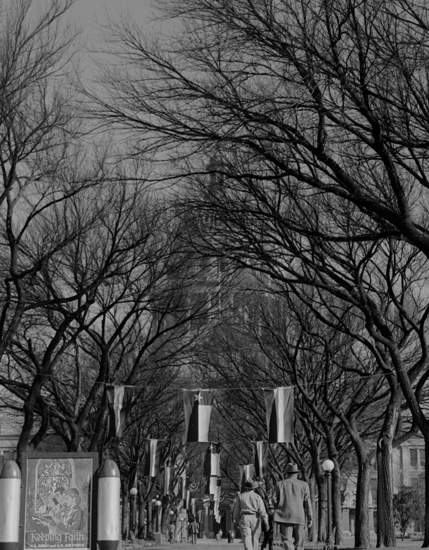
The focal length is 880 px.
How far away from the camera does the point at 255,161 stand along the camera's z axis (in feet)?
60.3

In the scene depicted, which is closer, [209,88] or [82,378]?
[209,88]

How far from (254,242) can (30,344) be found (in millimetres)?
11364

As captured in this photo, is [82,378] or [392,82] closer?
[392,82]

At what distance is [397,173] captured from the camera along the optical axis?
66.5 ft

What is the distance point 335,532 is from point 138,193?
17.2 metres

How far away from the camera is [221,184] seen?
1898cm

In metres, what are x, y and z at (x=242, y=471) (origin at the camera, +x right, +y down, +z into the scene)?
(1.66, 11.71, 51.79)

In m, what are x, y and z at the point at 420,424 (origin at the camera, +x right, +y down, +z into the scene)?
(4.59, 3.33, 19.35)

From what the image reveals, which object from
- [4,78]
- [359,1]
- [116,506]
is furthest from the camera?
[4,78]

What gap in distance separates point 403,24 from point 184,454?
5130cm

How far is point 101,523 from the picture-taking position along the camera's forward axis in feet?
28.5

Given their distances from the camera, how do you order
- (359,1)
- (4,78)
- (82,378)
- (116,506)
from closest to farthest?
(116,506) → (359,1) → (4,78) → (82,378)

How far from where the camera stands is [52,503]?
9137 mm

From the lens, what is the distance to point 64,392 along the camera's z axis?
35993 mm

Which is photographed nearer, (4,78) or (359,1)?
(359,1)

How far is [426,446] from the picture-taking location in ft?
62.7

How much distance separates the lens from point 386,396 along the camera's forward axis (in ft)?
121

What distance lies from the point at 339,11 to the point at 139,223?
12.1 m

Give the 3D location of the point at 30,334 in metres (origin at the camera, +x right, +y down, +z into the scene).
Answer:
(-6.45, 2.10, 30.71)

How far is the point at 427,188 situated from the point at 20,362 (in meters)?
15.3

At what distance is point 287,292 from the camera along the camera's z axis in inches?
958

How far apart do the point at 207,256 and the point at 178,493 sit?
50.8m
